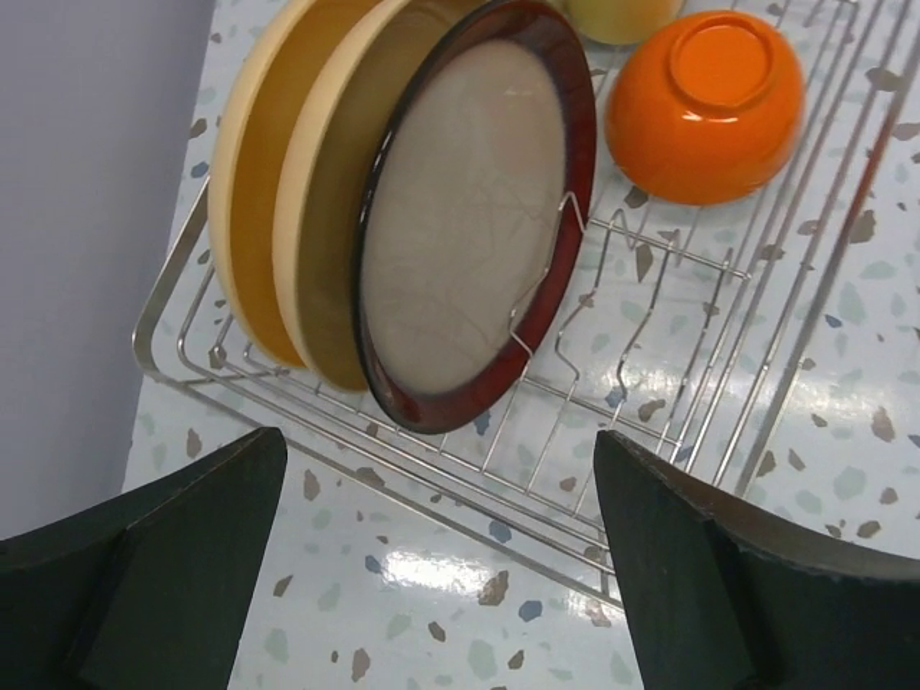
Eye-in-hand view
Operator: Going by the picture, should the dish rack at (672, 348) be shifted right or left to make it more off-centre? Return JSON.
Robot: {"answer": "right"}
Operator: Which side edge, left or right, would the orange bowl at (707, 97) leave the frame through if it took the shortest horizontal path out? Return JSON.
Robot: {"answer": "right"}
